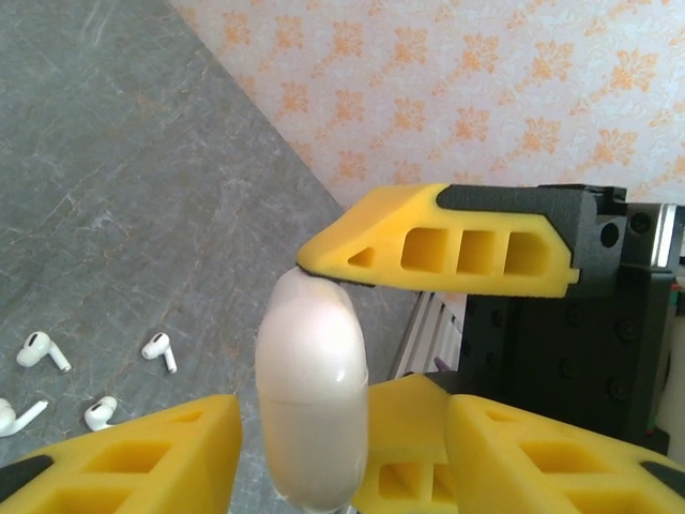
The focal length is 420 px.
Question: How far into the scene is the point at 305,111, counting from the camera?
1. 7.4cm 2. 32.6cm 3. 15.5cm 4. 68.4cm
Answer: 4

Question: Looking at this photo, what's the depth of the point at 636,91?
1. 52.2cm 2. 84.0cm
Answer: 1

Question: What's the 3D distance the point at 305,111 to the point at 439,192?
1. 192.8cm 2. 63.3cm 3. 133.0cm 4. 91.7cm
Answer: 2

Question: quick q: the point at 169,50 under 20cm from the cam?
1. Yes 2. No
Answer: 2

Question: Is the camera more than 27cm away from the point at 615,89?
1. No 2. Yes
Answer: 2

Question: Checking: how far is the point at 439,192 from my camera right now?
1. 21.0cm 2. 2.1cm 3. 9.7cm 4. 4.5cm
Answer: 3

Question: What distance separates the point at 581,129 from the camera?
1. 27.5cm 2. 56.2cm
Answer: 2

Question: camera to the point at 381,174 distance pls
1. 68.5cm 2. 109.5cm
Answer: 1

